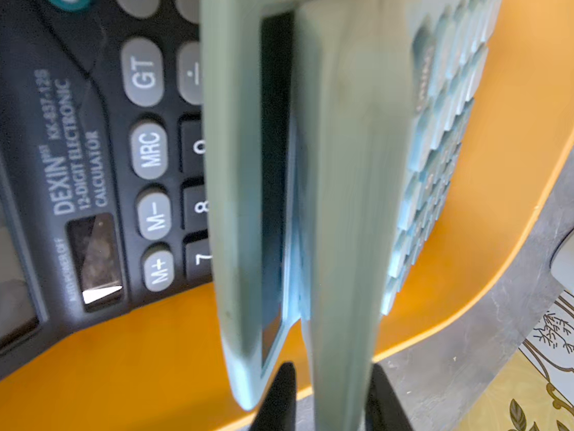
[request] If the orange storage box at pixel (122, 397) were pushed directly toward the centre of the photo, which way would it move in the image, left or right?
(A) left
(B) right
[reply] B
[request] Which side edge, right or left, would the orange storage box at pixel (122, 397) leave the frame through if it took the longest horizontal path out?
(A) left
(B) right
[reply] B
